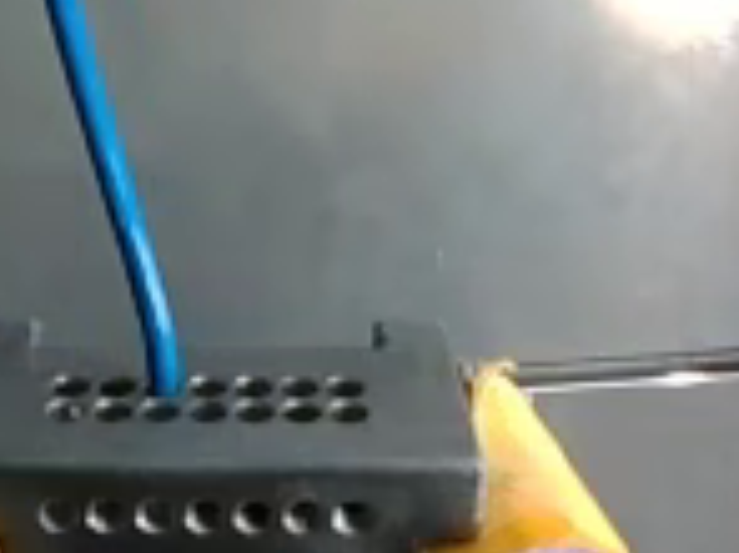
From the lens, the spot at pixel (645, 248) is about 9 inches away.
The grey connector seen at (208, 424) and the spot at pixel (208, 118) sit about 4 inches from each other.
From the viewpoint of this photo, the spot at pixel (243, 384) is 5 inches away.
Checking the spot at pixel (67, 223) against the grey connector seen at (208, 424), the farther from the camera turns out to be the spot at pixel (67, 223).
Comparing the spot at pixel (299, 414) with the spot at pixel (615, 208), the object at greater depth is the spot at pixel (615, 208).
